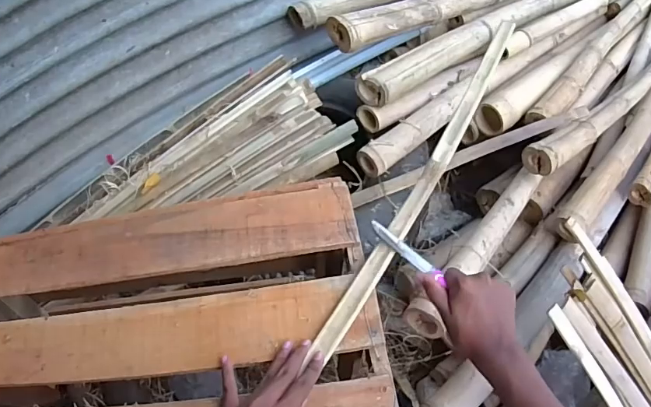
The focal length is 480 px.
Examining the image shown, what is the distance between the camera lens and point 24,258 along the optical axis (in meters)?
0.548

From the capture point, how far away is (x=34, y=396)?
62.0 centimetres

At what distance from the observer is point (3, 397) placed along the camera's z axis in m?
0.568

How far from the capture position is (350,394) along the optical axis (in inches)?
17.19

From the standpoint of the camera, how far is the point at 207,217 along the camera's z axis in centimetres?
56.7

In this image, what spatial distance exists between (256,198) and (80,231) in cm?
24.1

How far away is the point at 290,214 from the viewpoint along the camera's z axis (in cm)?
57.2

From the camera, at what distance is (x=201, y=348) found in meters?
0.472

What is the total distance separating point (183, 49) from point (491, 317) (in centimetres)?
84.9

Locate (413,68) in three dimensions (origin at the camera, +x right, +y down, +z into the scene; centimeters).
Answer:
(17.3, -26.9, 90.6)

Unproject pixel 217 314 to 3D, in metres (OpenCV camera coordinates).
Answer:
(-0.118, 0.119, 0.499)

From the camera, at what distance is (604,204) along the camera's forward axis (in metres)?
0.839

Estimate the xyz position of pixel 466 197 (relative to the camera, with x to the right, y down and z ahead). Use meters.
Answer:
(0.347, -0.021, 1.141)

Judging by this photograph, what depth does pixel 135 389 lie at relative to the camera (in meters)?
0.774

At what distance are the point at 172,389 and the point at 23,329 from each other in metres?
0.373
